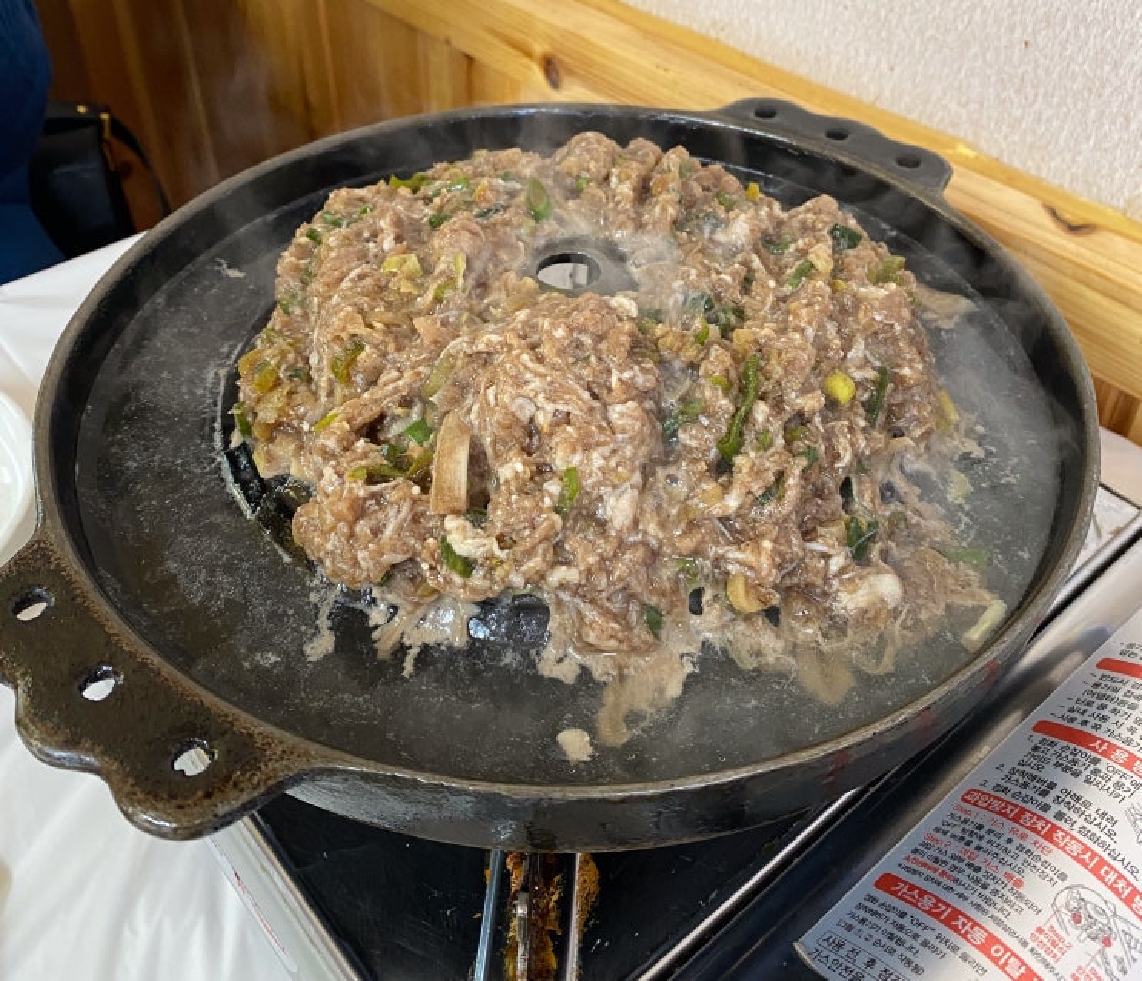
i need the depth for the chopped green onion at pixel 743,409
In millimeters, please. Around 511 millimeters
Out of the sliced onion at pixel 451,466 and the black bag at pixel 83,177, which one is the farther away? The black bag
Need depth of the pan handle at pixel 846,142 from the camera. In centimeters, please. Around 68.3 centimeters
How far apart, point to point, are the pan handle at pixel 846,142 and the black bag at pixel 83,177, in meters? Around 0.591 meters
